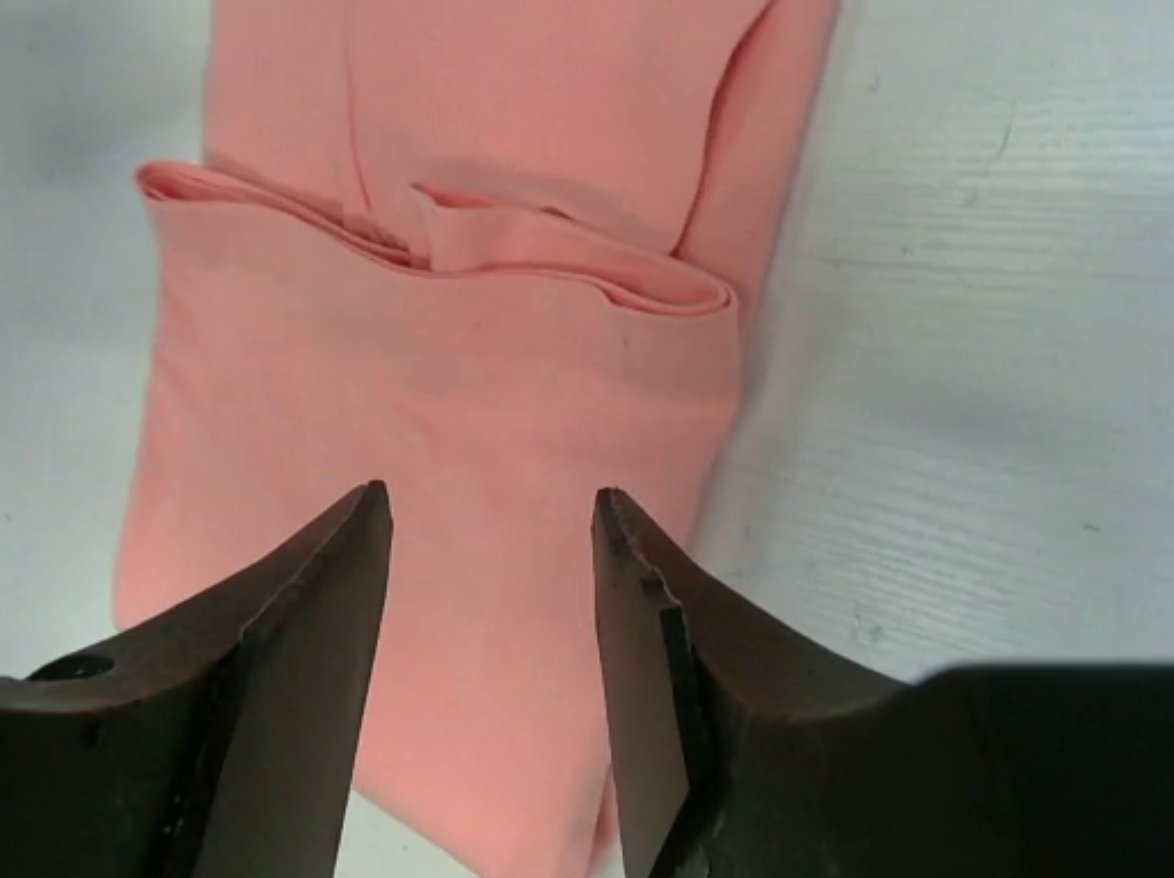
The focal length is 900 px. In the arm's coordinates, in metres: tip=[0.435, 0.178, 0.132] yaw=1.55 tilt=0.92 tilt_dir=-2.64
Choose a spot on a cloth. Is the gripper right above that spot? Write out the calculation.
Cloth: at (467, 236)
Going straight down, the gripper lands at: (731, 432)
Gap right in the picture ≈ -0.081 m
Gap up in the picture ≈ 0.053 m
Picture right, in the arm's axes = (cos(yaw), sin(yaw)) = (cos(1.55), sin(1.55)) = (0.021, 1.000)
Picture up, in the arm's axes = (-sin(yaw), cos(yaw)) = (-1.000, 0.021)
Move = gap right × picture right + gap up × picture up = -0.081 × (0.021, 1.000) + 0.053 × (-1.000, 0.021) = (-0.055, -0.080) m
New position = tip + move = (0.435, 0.178) + (-0.055, -0.080) = (0.380, 0.098) m
Length of the move = √((-0.055)² + (-0.080)²) = 0.097 m
Lined up (within 0.02 m)? 0.097 ≥ 0.02, so no
